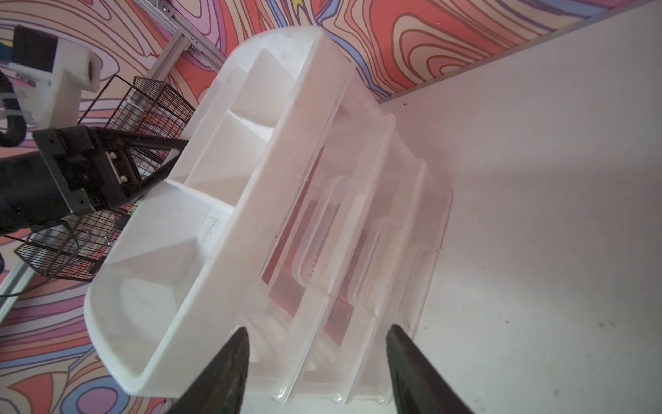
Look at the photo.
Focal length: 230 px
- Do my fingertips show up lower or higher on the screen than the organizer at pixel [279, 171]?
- The fingertips are lower in the photo.
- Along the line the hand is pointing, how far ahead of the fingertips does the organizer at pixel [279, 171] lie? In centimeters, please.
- Roughly 6.9 cm.
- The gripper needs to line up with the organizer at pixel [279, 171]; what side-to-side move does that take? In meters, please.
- Best guess: 0.025 m to the left.
